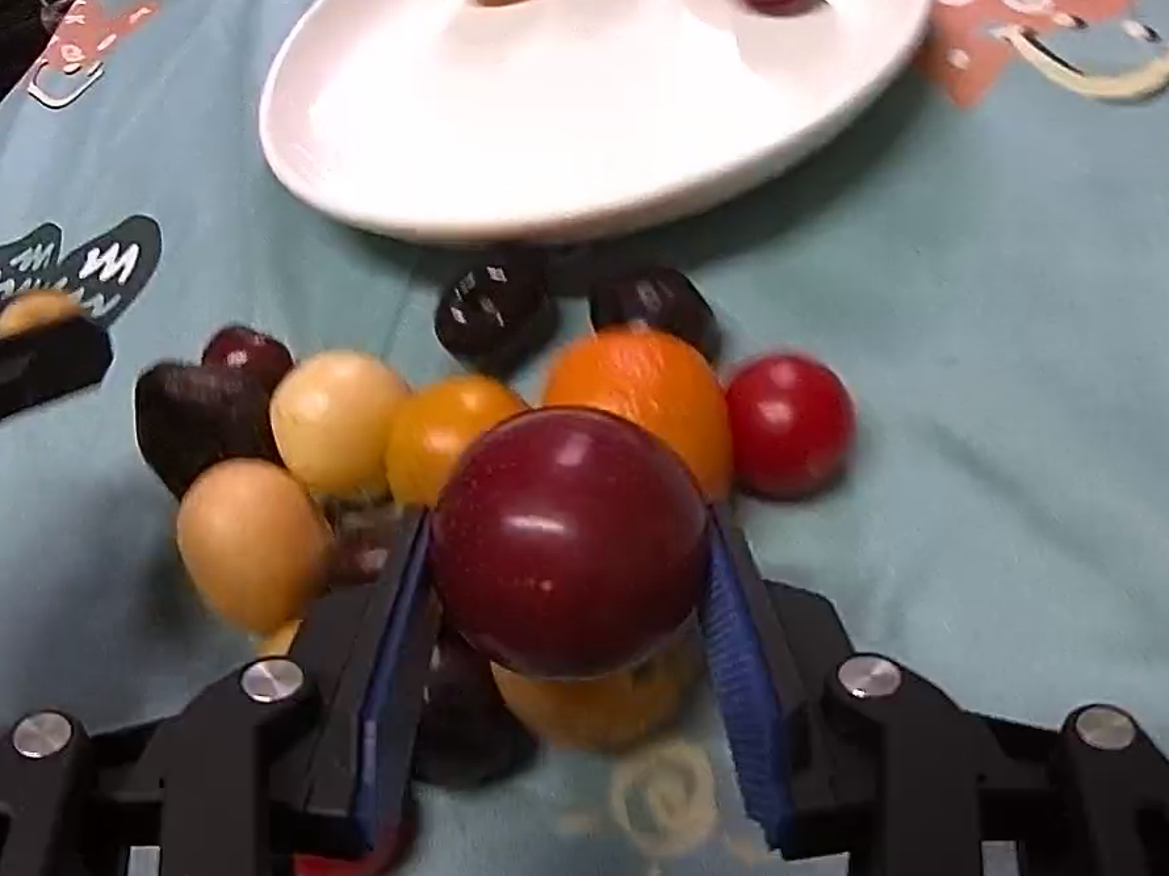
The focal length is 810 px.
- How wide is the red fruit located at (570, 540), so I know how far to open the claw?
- 37 mm.
